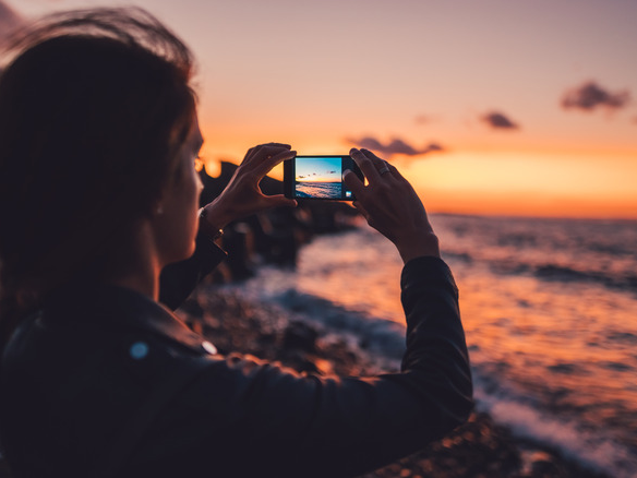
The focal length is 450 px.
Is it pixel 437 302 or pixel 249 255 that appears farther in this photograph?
pixel 249 255

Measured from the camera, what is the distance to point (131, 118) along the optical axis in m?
0.87

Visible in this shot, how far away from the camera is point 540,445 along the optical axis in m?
5.52

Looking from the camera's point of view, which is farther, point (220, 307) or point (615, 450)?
point (220, 307)

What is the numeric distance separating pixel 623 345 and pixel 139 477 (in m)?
11.8

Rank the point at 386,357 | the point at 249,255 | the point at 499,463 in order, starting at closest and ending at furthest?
the point at 499,463 < the point at 386,357 < the point at 249,255

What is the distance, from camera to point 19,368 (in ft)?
2.80

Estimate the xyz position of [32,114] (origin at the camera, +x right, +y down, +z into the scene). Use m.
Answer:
(-0.56, -0.24, 0.86)

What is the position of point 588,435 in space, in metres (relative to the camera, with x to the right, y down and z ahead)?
(3.36, 2.46, 5.86)

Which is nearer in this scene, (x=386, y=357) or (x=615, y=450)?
(x=615, y=450)

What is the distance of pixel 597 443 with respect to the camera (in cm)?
569

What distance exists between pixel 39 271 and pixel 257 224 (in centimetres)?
2091

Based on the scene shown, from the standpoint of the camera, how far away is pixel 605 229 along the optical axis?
69.6 metres

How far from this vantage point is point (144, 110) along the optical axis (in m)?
0.89

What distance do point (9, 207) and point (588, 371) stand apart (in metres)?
9.40

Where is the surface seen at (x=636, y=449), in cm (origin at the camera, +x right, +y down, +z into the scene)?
(382, 253, 569)

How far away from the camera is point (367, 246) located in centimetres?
3062

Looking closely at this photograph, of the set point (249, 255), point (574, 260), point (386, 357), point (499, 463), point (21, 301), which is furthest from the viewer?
point (574, 260)

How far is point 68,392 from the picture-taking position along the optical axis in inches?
31.7

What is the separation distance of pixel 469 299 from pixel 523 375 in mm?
6743

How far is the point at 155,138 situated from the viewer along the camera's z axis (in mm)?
903

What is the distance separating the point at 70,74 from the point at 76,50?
64 mm

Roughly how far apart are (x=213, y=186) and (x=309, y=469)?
6.11 ft
